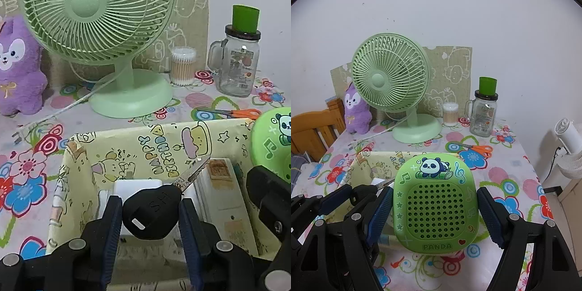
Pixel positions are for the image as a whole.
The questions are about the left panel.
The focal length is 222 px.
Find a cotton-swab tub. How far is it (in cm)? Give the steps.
Position in the image: (182, 65)
Opposite edges: (170, 65), (195, 66)
Size in the image = sqrt((195 - 170)**2 + (66 - 65)**2) = 25 px
True size ~ 5.3 cm
Depth = focal length * true size / size in the image = 222 * 5.3 / 25 = 47.1 cm
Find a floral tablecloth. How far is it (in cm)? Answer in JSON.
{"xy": [9, 168], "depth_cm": 32.1}
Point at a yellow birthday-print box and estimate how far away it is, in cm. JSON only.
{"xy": [88, 153], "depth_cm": 22.8}
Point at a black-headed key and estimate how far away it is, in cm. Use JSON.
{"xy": [151, 213], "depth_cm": 11.9}
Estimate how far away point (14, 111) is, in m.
0.43
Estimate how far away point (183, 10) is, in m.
0.43
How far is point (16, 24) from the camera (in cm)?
36.4
